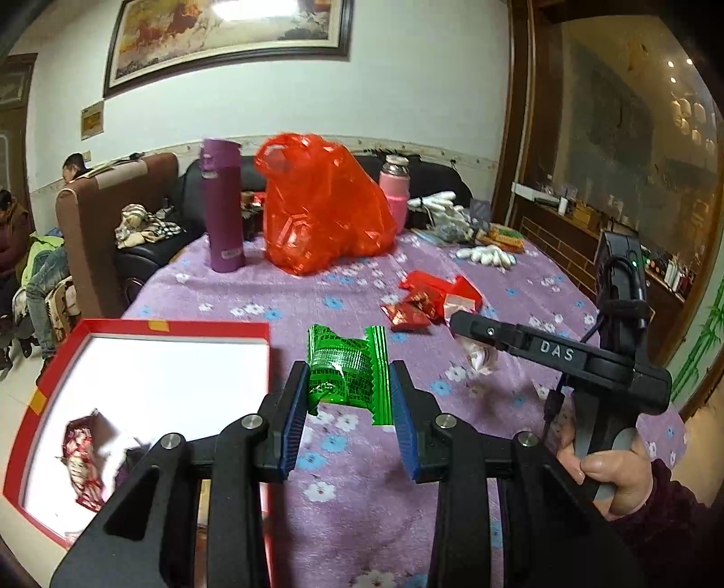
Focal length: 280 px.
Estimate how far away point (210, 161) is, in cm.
34.4
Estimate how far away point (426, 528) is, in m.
0.144
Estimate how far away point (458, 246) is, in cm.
64.2
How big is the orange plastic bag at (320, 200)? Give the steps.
Actual span ≈ 23.1 cm
Endpoints: (264, 207), (383, 193)
Apparent span = √((383 - 264)² + (207 - 193)²) = 120 px
